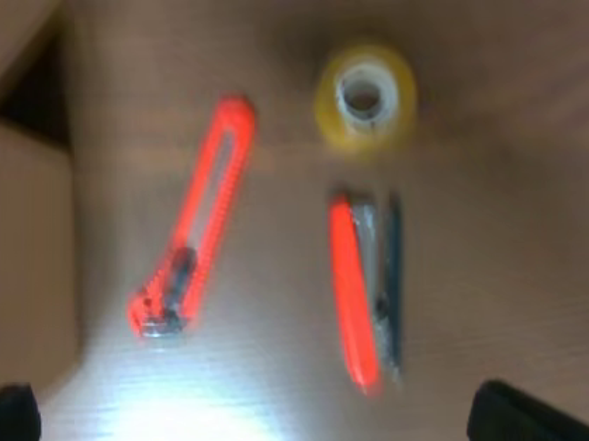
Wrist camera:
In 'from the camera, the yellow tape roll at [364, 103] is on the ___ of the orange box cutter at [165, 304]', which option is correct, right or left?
right
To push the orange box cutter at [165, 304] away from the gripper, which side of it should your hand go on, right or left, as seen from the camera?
right
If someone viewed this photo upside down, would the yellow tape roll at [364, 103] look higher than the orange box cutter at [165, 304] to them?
no
